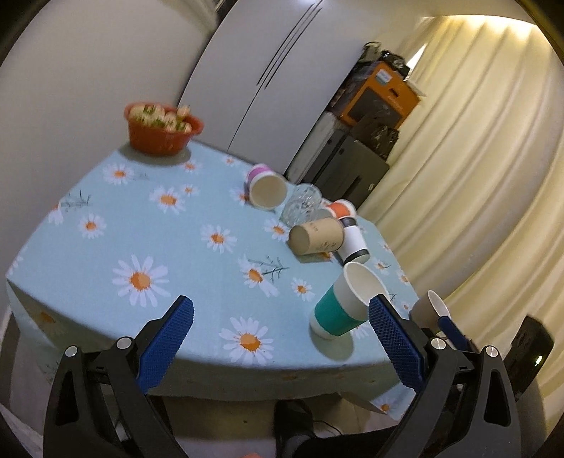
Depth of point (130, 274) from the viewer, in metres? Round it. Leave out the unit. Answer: 0.19
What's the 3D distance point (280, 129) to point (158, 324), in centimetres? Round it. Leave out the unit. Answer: 168
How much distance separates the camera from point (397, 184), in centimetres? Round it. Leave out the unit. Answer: 123
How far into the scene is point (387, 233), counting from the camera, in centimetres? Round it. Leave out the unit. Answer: 122
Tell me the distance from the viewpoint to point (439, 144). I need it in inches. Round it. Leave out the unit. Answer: 39
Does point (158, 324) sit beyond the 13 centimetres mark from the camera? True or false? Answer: false
